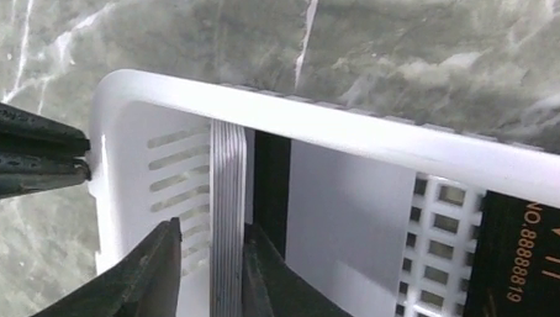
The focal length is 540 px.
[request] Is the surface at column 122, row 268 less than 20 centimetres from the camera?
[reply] yes
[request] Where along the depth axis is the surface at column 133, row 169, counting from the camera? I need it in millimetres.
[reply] around 158 millimetres
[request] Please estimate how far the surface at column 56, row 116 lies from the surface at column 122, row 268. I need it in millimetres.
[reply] around 156 millimetres
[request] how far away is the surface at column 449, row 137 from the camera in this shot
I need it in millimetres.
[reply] around 91 millimetres
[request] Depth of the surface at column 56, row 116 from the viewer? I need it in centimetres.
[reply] around 23.5 centimetres
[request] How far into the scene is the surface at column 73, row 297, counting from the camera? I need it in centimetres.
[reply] around 8.7 centimetres
